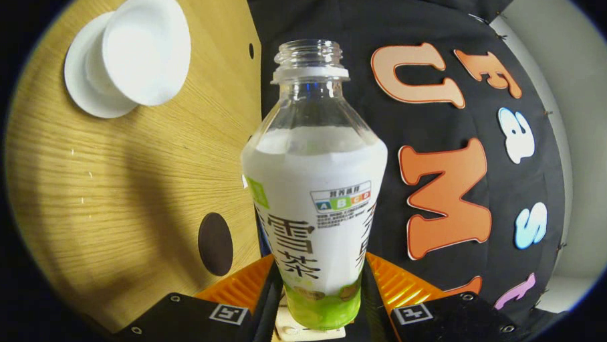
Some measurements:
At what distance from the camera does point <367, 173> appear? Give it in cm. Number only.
6.9
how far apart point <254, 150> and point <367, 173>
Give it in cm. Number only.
4.0
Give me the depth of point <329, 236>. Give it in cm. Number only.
7.7
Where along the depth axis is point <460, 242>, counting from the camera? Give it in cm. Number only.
48.5
